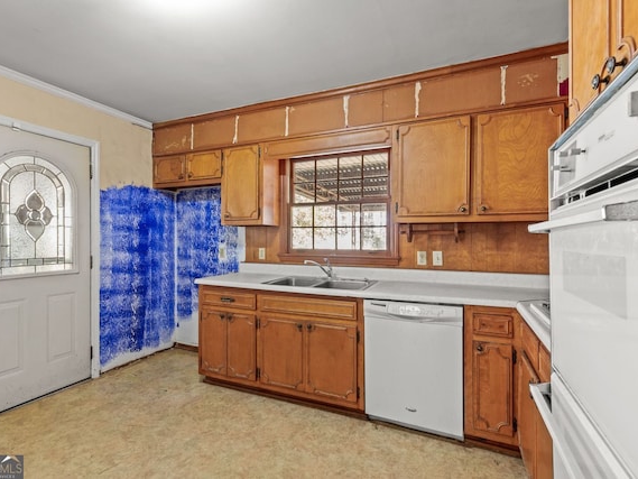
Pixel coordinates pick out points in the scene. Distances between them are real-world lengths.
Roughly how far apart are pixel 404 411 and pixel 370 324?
23.8 inches

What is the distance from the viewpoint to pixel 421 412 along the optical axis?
2.30 m

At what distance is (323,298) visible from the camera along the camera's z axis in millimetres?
2601

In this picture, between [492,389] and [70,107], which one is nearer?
[492,389]

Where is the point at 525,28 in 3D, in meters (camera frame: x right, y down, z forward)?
(1.24, -1.27, 2.11)

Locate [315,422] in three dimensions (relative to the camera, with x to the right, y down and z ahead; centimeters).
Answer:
(-3, 131, 248)

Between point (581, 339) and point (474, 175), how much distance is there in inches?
71.0

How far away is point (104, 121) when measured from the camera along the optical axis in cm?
329

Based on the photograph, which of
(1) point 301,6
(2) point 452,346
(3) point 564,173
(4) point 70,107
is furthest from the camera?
(4) point 70,107

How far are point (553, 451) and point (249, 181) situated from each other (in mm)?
2822

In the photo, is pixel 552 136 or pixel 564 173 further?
pixel 552 136

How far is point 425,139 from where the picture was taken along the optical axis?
2630 mm

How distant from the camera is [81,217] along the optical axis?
3.07m

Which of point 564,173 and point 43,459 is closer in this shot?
point 564,173

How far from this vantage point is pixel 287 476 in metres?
1.92

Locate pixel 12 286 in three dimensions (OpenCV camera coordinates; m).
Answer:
(-2.35, 0.36, 2.59)

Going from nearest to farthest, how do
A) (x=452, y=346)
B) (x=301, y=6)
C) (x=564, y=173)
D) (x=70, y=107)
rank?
(x=564, y=173) < (x=301, y=6) < (x=452, y=346) < (x=70, y=107)

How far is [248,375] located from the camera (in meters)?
2.88

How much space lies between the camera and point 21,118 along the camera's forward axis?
265cm

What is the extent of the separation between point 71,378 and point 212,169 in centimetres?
227

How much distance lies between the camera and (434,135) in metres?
2.60

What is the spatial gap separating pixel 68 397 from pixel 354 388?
91.9 inches

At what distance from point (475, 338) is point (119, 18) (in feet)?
9.28
